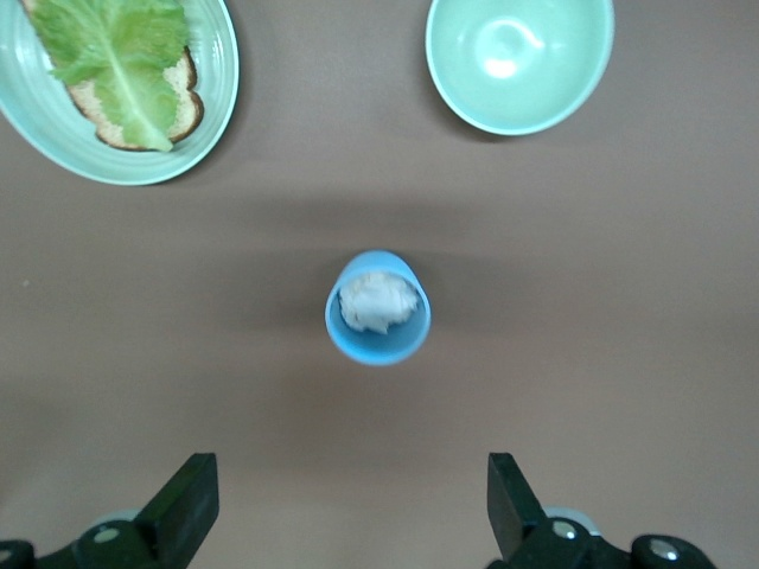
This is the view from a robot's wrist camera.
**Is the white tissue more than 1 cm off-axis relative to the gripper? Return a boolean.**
true

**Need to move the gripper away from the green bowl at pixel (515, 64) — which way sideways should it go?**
left

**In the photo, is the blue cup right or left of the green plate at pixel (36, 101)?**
right

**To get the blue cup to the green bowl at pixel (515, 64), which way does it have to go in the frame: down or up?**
up

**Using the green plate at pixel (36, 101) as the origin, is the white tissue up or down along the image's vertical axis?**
down

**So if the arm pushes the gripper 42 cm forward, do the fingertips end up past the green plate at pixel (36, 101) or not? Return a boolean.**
true

